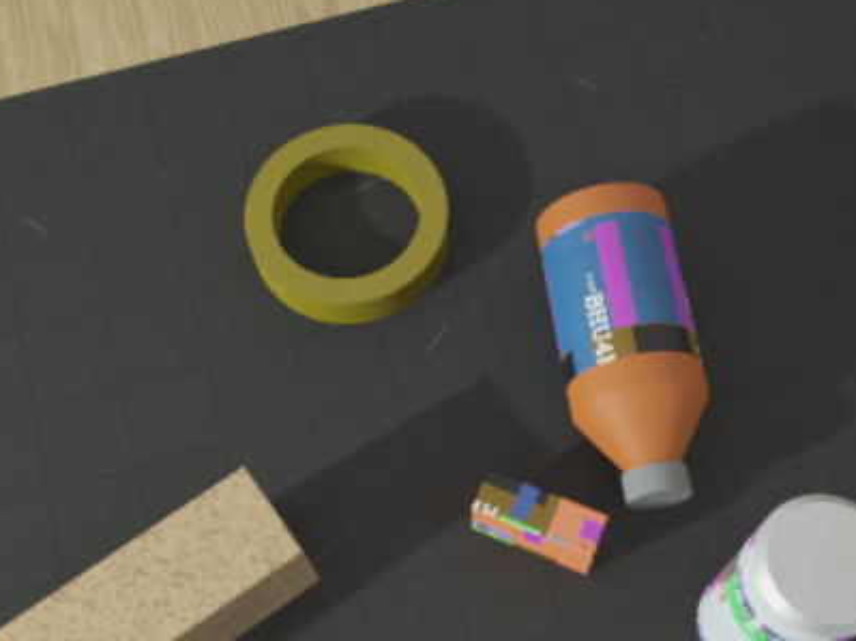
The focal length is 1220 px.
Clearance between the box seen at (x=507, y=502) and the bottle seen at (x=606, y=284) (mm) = 12
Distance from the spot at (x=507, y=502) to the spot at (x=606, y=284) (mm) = 110
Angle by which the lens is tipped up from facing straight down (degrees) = 24
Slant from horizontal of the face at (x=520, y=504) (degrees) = 0
